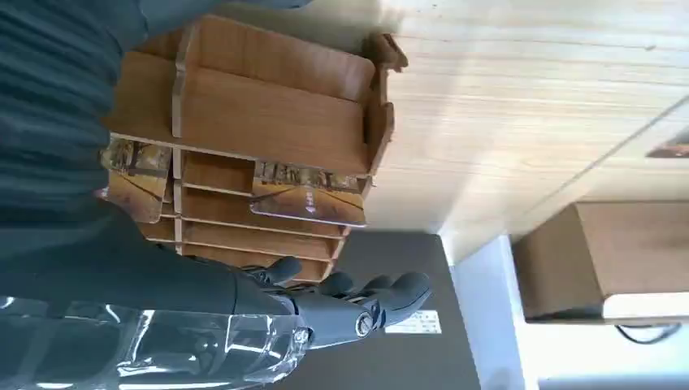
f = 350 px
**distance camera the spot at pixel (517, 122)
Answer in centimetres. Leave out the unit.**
28.4

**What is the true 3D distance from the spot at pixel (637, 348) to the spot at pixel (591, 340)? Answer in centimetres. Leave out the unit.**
10.0

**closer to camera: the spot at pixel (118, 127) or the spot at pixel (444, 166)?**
spot at pixel (118, 127)

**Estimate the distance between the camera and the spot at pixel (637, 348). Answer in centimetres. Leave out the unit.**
66.7

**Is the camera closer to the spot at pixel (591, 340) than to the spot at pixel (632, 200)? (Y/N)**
N

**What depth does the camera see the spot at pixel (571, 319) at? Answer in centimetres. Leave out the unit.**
44.3

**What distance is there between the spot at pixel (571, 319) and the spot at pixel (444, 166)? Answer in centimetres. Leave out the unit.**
28.1

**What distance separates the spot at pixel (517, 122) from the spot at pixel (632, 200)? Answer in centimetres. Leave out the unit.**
25.9

